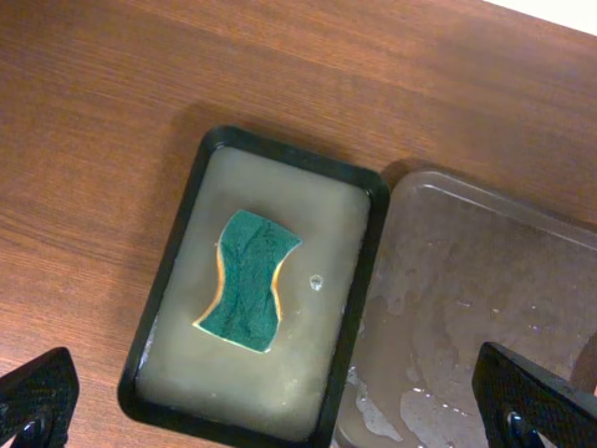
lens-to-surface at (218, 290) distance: 14.7 in
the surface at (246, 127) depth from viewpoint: 16.7 in
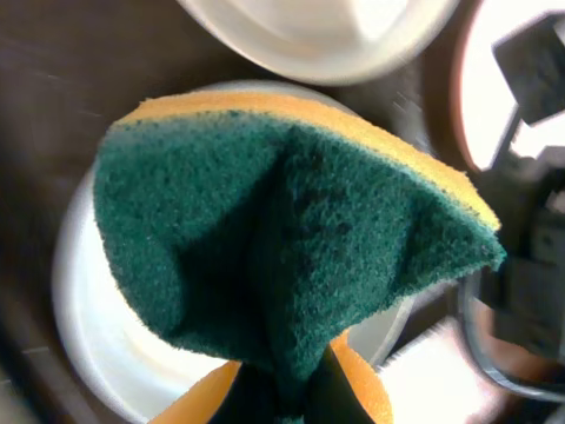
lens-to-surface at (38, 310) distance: 6.8 in
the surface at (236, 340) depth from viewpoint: 2.8 in
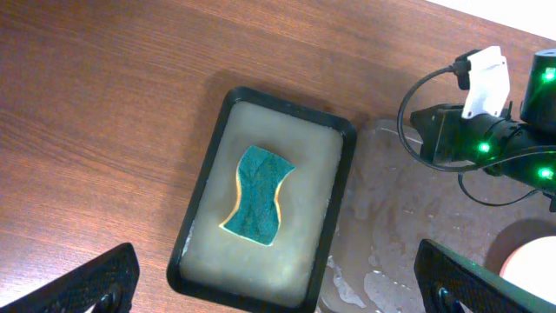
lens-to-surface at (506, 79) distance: 12.7 in
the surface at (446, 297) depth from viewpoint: 3.2 in
